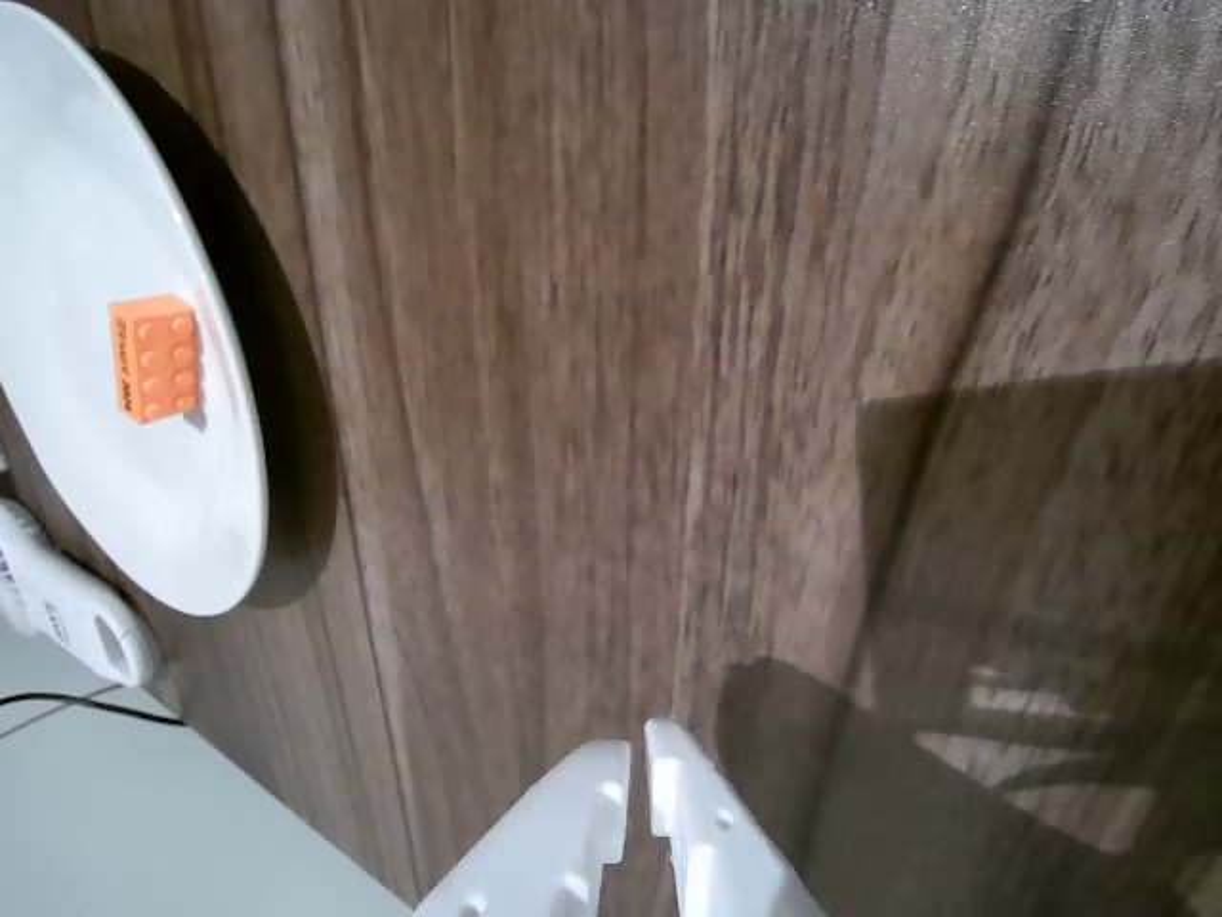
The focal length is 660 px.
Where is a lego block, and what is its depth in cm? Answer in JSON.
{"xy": [153, 360], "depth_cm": 19.2}
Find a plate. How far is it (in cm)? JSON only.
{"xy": [98, 211], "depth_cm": 21.6}
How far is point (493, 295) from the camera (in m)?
0.141
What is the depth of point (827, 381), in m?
0.109
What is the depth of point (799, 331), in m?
0.108
